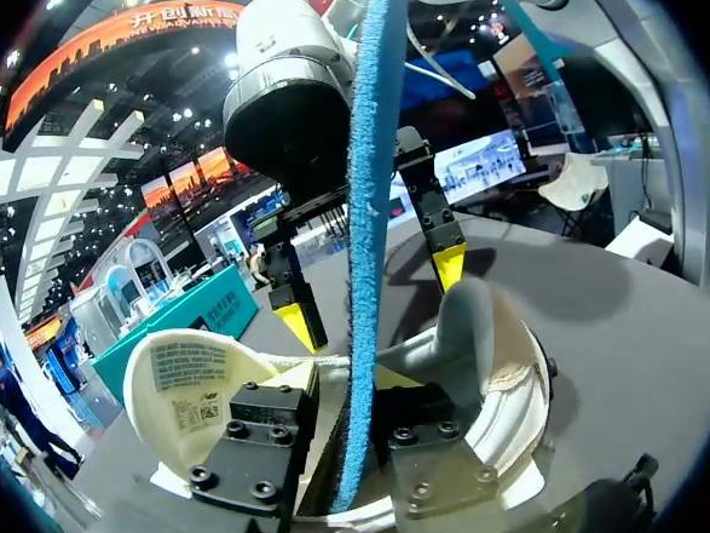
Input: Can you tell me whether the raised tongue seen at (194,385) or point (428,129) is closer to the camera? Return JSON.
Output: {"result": "raised tongue seen at (194,385)"}
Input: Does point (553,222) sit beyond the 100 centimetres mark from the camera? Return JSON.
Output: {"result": true}
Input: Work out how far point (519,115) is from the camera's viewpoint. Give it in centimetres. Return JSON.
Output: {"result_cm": 308.1}
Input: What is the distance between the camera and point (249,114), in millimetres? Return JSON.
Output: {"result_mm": 94}
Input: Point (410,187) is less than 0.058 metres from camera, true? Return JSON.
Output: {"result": false}
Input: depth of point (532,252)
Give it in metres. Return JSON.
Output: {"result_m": 0.298}
